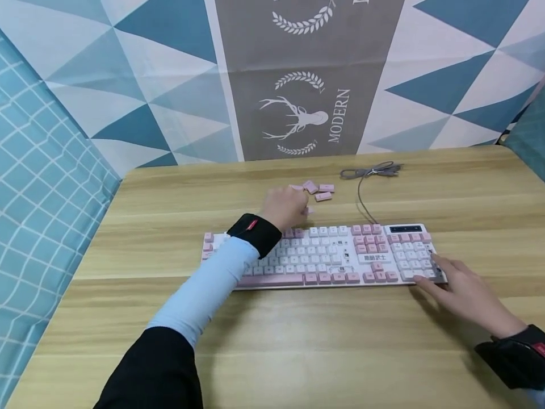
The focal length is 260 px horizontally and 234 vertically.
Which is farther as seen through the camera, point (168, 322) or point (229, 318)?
point (229, 318)

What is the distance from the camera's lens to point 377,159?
686mm

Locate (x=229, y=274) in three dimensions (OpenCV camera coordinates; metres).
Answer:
(-0.058, 0.104, 0.349)

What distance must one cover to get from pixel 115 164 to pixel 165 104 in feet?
0.843

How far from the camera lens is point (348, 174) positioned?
2.094ft

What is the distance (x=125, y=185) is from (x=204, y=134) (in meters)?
0.265

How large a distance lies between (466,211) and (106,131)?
0.816 meters

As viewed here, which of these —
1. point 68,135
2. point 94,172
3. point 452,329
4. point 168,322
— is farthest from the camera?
point 94,172

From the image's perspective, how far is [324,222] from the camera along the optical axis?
0.568 metres

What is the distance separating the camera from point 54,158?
1.699 feet

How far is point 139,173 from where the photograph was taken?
713mm

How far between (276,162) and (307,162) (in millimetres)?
84

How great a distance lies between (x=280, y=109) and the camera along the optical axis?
586 millimetres

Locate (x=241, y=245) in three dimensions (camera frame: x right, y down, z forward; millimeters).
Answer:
(-44, 64, 372)

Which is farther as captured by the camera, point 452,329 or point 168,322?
point 452,329

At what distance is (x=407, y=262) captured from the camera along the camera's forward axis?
1.546ft

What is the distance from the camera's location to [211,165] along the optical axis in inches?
28.44

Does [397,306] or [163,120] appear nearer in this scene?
[397,306]

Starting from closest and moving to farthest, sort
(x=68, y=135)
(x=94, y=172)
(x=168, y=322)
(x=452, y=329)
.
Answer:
(x=168, y=322), (x=452, y=329), (x=68, y=135), (x=94, y=172)

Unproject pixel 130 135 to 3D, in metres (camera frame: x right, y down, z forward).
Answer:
(-0.343, -0.187, 0.624)

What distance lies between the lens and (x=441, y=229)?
1.728 feet

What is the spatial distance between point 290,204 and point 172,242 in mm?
285

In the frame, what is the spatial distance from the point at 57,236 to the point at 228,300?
0.380m
